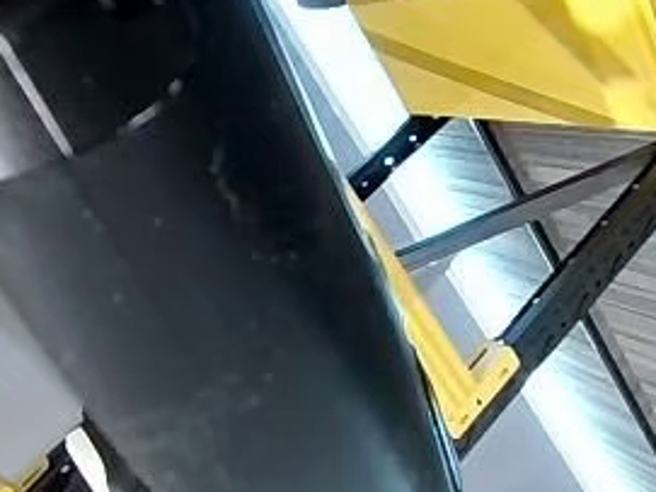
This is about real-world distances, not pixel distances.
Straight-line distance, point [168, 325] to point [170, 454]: 2 cm.
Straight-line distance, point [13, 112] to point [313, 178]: 3 cm.
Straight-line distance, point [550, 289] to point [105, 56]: 69 cm.
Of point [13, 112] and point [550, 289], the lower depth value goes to point [13, 112].
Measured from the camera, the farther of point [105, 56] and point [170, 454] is point [170, 454].
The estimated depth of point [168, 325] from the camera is 7 cm.
